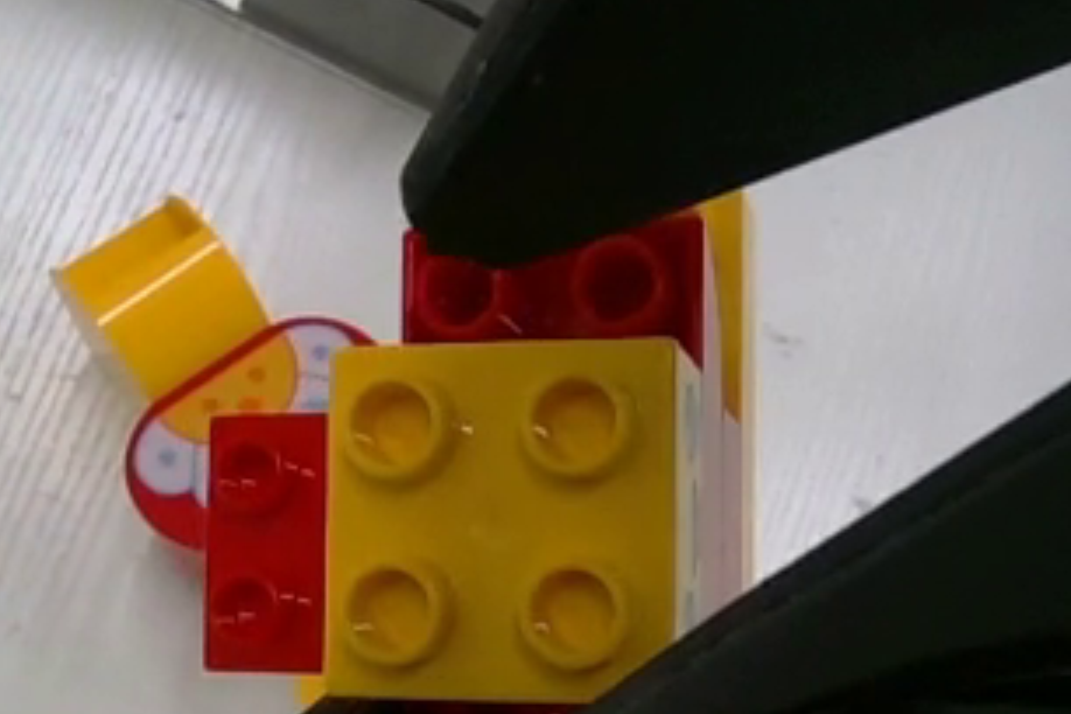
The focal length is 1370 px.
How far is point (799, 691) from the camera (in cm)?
7.3
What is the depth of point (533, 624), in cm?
11.6
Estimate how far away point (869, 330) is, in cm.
40.4
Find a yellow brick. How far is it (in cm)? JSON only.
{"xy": [512, 502], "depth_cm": 11.9}
